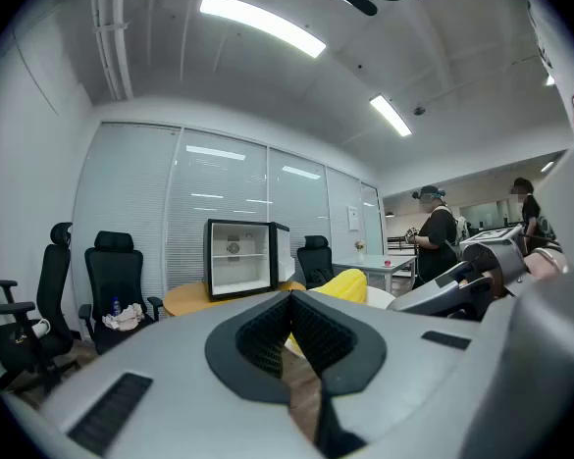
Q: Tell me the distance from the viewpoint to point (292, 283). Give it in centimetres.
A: Approx. 116.0 cm
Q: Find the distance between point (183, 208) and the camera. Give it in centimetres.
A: Approx. 123.0 cm
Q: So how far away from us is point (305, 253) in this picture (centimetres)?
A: Approx. 166.3 cm
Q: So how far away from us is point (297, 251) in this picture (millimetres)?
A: Approx. 1669 mm
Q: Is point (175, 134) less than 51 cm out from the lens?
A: Nope
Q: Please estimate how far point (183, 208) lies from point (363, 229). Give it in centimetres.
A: Approx. 296.4 cm
